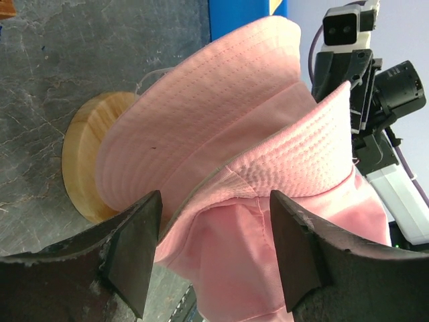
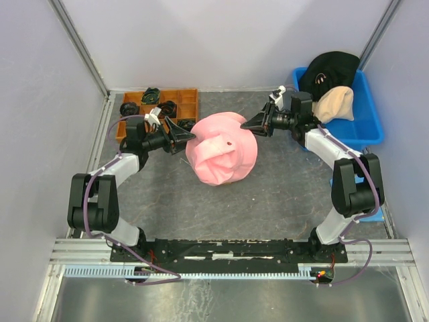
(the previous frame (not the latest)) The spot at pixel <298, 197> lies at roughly 17.3 cm from the camera.
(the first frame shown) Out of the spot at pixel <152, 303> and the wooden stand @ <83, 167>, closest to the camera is the wooden stand @ <83, 167>.
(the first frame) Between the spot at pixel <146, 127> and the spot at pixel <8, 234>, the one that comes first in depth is the spot at pixel <146, 127>.
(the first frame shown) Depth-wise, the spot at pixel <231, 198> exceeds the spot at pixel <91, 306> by 9.6 cm.
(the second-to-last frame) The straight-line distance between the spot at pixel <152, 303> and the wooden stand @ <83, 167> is 25.2 cm.
